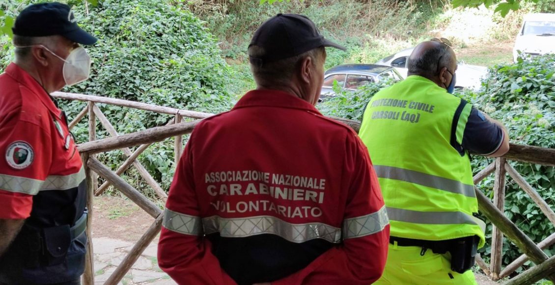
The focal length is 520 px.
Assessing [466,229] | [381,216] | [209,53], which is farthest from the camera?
[209,53]

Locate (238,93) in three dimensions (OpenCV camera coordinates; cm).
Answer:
(-93, -119, 1249)

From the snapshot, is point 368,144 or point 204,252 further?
point 368,144

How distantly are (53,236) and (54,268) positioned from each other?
0.15 m

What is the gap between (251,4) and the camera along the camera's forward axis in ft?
60.4

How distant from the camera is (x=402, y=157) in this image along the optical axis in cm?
212

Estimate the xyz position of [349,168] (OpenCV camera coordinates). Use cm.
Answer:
(19, 7, 139)

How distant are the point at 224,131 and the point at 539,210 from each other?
4.91 metres

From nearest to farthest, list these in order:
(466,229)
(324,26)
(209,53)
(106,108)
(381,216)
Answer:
(381,216) → (466,229) → (106,108) → (209,53) → (324,26)

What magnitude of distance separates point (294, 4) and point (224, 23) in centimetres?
357

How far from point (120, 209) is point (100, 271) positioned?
2309mm

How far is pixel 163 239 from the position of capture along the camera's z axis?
1492 mm

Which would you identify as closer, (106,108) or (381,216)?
(381,216)

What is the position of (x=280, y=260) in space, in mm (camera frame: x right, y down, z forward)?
(9, 332, 1455)

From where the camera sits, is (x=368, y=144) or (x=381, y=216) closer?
(x=381, y=216)

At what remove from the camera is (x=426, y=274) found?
2143 mm

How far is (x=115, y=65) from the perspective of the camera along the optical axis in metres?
10.2

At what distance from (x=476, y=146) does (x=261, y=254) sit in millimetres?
1114

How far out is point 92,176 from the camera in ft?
11.6

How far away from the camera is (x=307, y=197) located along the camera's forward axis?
4.62 feet

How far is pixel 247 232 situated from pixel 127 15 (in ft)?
34.7

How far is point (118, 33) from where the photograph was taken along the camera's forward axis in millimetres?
10945

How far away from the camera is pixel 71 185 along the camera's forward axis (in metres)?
2.12
